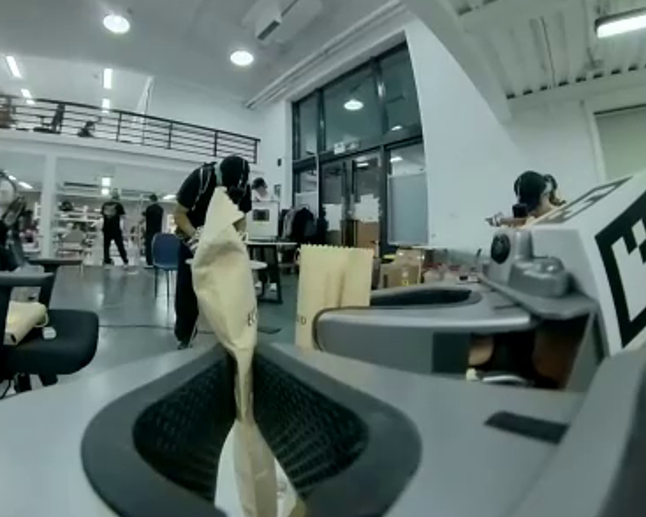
Measured from the camera, the closer of the surface at (270, 20) and the surface at (210, 155) is the surface at (270, 20).
The surface at (430, 201) is at a depth of 13 ft.
The distance between the lens and the surface at (30, 201) is 9 ft.
In terms of distance to the camera, between the surface at (210, 78) and the surface at (433, 122) the larger belongs to the surface at (210, 78).
Taking depth into account, the surface at (210, 155) and the surface at (433, 122) are 15 ft apart.
